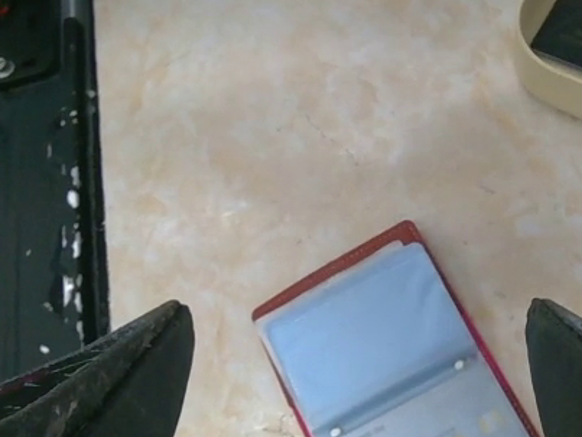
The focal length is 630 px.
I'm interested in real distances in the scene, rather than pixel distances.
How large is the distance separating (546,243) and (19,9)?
0.402 m

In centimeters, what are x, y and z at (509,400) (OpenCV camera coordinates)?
(10.7, 8.9, 29.2)

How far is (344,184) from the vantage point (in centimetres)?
36.7

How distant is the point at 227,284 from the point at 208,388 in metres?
0.058

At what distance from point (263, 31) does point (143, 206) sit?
0.140m

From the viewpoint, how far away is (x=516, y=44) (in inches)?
13.16

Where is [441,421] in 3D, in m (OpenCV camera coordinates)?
(0.073, 0.098, 0.294)

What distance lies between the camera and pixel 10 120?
1.482 ft

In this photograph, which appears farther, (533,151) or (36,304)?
(36,304)

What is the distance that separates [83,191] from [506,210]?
26.4cm

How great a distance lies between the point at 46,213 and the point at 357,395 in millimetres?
233

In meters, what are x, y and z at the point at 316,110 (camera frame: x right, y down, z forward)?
(0.018, -0.067, 0.391)

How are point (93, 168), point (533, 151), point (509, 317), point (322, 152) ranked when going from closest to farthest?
point (509, 317), point (533, 151), point (322, 152), point (93, 168)

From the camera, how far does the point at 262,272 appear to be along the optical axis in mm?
363

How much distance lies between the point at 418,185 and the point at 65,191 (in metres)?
0.225

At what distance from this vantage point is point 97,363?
106 millimetres

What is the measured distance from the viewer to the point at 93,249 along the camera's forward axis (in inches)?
15.76

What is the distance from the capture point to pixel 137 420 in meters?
0.116

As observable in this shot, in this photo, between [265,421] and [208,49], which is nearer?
[265,421]

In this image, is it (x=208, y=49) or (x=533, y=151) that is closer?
(x=533, y=151)

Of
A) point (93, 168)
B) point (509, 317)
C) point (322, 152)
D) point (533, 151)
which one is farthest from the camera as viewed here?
point (93, 168)

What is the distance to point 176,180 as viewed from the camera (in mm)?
402

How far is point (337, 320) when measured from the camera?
0.326 meters
